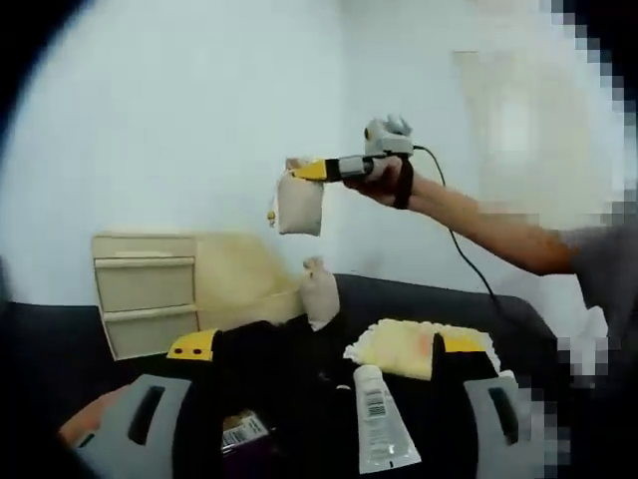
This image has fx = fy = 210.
In the comparison between the beige drawstring pouch at (299, 205) and the black table at (439, 309), the closer to the camera is the beige drawstring pouch.
Measured point to point, the beige drawstring pouch at (299, 205) and the black table at (439, 309) are 365 mm apart.
Comparing how far the spot at pixel (236, 95) and the spot at pixel (326, 298) are from the camera, the nearer is the spot at pixel (326, 298).
The spot at pixel (246, 213) lies at roughly 506 mm from the camera.
The spot at pixel (453, 268) sits 565 mm from the camera.
